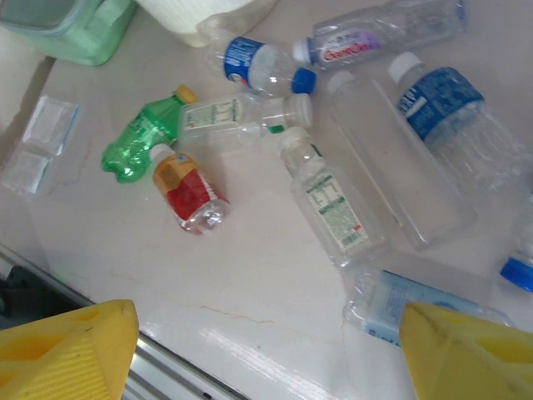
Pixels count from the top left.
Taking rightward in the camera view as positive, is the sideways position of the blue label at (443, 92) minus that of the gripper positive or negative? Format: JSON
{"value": "positive"}
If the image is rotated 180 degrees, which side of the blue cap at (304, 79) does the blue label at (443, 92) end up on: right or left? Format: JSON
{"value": "left"}
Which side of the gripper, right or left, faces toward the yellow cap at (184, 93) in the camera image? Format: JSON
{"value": "left"}
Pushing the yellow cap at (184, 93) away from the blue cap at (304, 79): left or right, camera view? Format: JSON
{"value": "left"}
